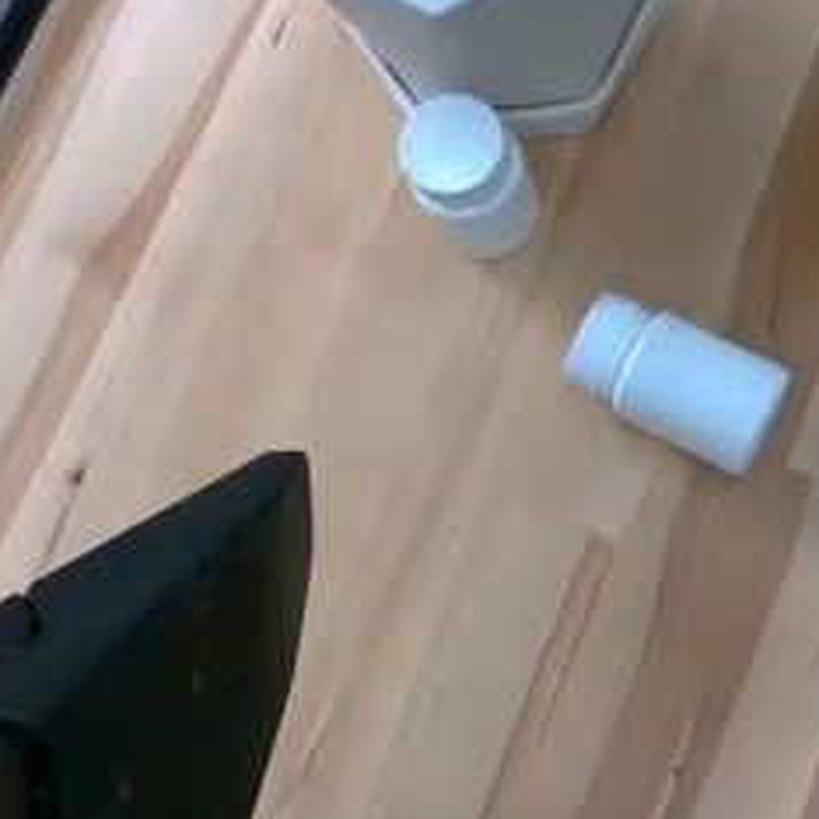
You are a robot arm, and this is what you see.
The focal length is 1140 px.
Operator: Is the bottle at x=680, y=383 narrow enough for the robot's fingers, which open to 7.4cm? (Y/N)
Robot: Y
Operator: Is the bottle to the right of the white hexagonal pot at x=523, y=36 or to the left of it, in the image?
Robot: right
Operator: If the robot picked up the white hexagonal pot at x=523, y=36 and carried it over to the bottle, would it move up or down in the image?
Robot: down
